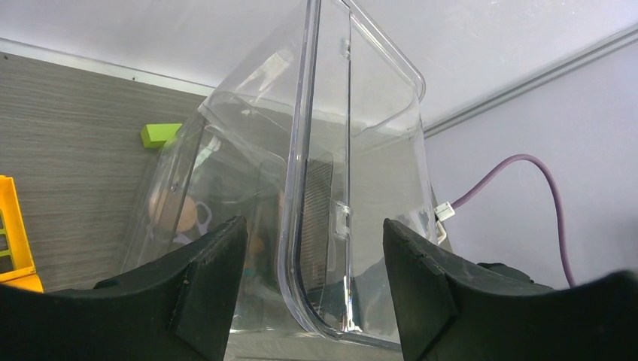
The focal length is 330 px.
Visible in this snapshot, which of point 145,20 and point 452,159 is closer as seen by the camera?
point 145,20

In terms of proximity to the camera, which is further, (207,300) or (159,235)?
(159,235)

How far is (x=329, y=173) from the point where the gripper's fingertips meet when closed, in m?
0.06

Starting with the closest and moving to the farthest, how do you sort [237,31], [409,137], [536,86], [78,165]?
[409,137] < [78,165] < [237,31] < [536,86]

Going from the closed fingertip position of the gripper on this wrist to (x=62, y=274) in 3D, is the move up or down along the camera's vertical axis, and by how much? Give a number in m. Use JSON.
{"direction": "down", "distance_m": 0.076}

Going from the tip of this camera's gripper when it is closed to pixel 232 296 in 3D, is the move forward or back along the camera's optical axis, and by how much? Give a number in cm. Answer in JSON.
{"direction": "back", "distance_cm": 2.5}

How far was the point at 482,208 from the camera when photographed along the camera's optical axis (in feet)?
3.08

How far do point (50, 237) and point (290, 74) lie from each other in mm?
304

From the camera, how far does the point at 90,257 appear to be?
34.8 cm

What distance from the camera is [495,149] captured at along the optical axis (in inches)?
36.35

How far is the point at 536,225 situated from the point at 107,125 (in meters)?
0.97

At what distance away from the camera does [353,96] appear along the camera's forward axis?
0.24 meters

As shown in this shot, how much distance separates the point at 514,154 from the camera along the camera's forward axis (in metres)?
0.89

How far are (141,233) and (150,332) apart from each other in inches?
14.67

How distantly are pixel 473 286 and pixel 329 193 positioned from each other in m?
0.13

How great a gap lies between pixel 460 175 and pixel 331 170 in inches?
35.26

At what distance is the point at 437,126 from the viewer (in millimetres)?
1023

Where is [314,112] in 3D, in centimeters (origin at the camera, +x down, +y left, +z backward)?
(-4.2, 0.2, -19.5)

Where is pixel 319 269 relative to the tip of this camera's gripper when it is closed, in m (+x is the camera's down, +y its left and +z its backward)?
(0.028, -0.003, -0.020)

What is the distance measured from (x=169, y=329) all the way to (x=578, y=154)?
993 mm

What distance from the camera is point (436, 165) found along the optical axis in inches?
41.04

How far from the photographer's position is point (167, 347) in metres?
0.07

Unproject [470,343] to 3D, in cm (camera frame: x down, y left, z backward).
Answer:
(3.2, -3.0, -6.4)

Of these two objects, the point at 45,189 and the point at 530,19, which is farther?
the point at 530,19

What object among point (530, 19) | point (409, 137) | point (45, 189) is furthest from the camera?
point (530, 19)

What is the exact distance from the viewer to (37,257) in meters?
0.32

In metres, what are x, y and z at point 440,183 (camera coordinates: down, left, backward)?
(0.004, -0.387, -1.032)
